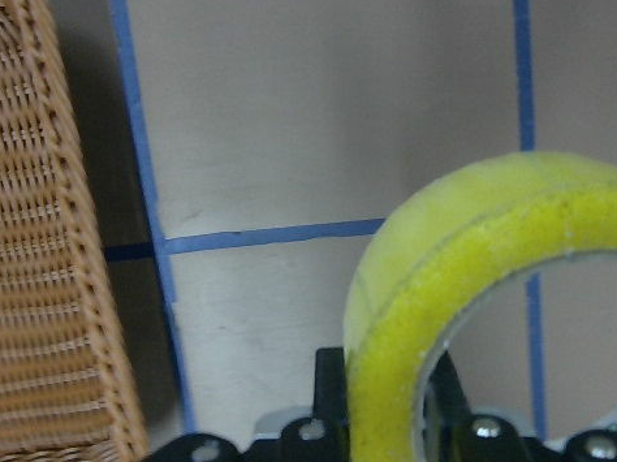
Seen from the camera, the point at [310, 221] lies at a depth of 38.9 cm.
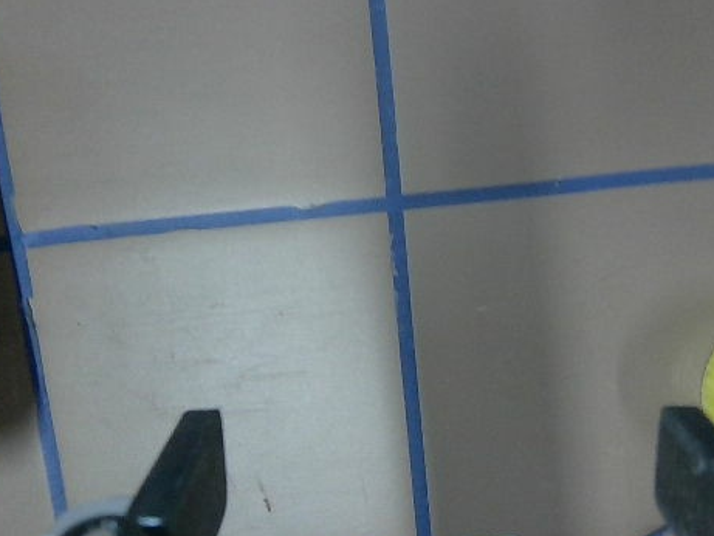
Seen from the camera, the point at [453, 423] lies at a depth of 47.0 cm.
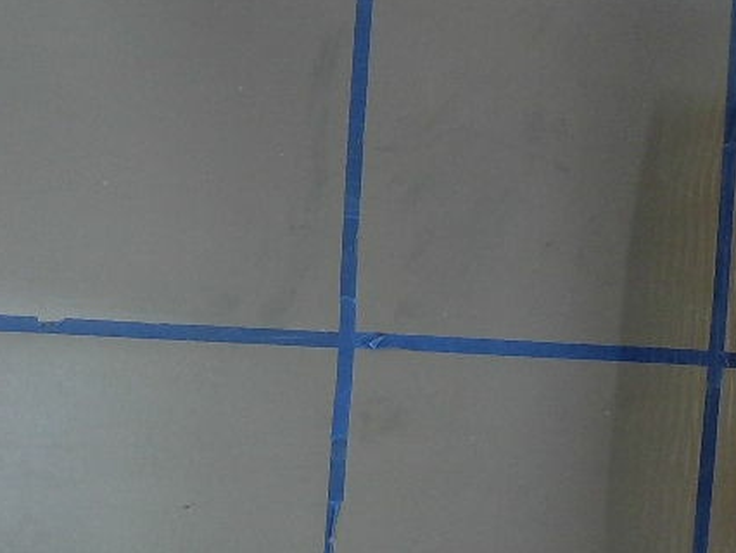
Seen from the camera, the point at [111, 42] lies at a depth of 47.5 cm.
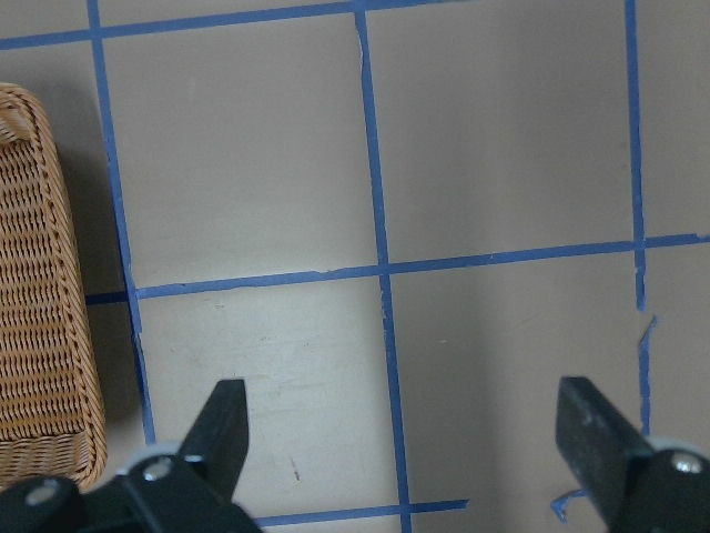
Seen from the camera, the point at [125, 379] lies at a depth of 49.0 cm.
